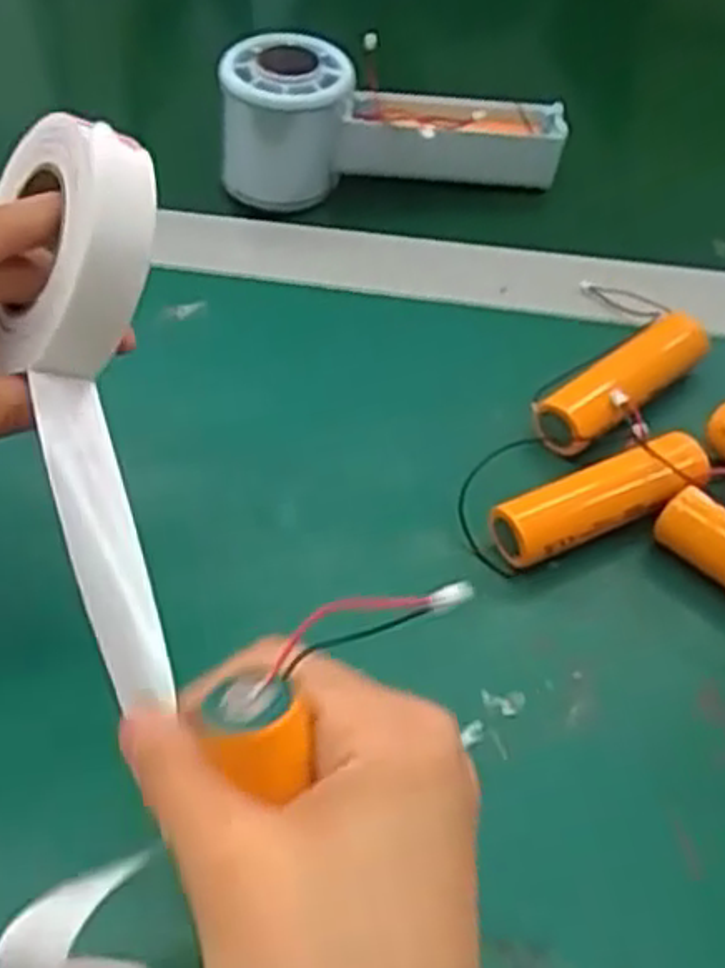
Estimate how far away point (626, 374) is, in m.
0.366
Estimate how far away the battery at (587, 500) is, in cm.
35.0
